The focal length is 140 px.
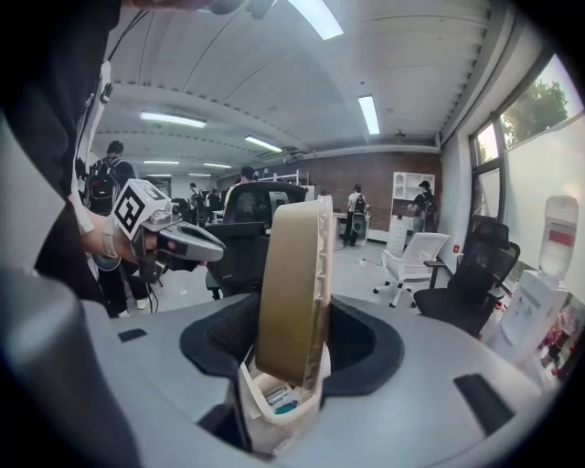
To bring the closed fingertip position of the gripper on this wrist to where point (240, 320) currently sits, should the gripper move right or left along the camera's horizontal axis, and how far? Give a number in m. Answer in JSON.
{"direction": "left", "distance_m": 0.023}

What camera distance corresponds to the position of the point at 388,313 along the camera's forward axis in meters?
0.052

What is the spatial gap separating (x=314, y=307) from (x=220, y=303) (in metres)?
0.056

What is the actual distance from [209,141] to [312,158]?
10.498ft

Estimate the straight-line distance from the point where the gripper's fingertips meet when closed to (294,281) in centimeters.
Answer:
2.7

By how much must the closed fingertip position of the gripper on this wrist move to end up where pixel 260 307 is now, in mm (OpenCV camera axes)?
(-16, 3, -17)

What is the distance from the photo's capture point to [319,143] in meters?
3.664

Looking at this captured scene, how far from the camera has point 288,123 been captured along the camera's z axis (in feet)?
8.998

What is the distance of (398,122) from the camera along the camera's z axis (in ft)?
6.635

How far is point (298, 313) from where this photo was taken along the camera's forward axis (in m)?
0.080

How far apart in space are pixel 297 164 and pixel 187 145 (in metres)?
3.625

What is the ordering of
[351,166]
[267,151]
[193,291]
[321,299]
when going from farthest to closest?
[267,151] > [351,166] > [193,291] > [321,299]

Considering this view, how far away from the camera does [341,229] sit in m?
3.775

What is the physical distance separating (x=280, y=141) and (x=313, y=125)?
3.645 feet

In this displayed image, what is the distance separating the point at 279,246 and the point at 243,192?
39.6cm

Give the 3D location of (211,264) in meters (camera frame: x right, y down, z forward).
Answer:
(-0.285, 0.126, 0.438)

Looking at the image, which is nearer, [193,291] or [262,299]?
[262,299]

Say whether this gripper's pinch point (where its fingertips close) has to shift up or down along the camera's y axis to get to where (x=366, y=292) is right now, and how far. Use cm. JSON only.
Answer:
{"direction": "down", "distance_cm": 76.6}

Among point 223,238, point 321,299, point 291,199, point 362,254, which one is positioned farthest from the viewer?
point 362,254

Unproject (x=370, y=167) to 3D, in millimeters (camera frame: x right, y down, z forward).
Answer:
(2113, -1657, 3265)

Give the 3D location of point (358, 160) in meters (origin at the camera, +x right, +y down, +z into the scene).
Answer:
(1.860, -1.926, 3.427)

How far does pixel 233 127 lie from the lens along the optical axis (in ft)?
8.885

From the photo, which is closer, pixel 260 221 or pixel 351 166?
pixel 260 221

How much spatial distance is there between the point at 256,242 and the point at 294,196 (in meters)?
0.221

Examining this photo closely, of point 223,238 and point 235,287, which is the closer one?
point 223,238

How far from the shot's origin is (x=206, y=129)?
2613 millimetres

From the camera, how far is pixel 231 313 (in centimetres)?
6.2
